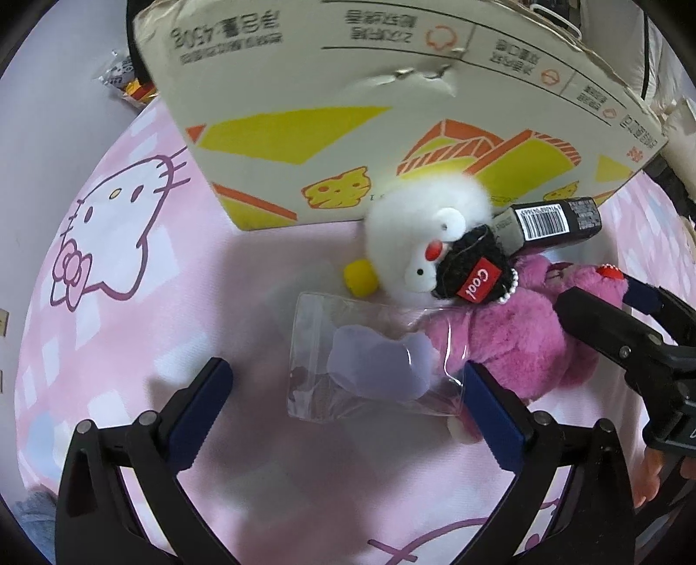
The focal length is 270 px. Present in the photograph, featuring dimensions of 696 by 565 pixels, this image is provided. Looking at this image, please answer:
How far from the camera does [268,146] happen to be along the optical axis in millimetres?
75

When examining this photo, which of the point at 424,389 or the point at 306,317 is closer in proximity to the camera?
the point at 424,389

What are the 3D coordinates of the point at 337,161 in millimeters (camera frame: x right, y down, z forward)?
(-2, -42, 87)

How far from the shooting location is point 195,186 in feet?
0.45

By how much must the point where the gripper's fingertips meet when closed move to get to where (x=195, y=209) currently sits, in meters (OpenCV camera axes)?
(-0.085, -0.077, 0.002)

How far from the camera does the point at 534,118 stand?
0.06 meters

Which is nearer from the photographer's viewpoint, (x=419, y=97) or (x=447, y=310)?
(x=419, y=97)

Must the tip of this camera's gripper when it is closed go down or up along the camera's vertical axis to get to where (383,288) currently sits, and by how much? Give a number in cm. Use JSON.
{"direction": "up", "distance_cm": 3.2}

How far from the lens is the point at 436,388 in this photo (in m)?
0.10

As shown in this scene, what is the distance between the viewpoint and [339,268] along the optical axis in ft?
0.41

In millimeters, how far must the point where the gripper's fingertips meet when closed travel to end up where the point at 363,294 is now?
33

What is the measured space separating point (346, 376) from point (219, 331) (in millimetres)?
61

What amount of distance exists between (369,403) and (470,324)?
0.05 m

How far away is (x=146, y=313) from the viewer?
0.11 m

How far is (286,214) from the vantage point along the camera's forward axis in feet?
0.38

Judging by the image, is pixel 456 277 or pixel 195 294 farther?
pixel 195 294

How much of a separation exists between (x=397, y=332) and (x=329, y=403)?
4.3cm

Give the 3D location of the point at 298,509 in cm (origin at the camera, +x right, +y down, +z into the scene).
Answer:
(-2.1, 10.3, 8.8)

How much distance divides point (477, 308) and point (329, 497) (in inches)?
4.14

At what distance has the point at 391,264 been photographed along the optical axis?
0.10 meters

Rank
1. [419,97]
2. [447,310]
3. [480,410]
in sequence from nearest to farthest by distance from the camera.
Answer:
[419,97] < [480,410] < [447,310]

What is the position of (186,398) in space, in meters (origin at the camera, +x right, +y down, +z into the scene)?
(-0.054, 0.040, 0.075)

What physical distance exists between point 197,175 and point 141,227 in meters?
0.05

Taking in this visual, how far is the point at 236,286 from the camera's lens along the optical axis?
120 millimetres

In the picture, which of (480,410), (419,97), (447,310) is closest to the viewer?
(419,97)

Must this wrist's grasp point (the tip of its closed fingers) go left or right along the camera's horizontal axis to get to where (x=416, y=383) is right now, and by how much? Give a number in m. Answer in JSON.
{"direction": "right", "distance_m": 0.028}

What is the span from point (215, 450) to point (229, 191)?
114mm
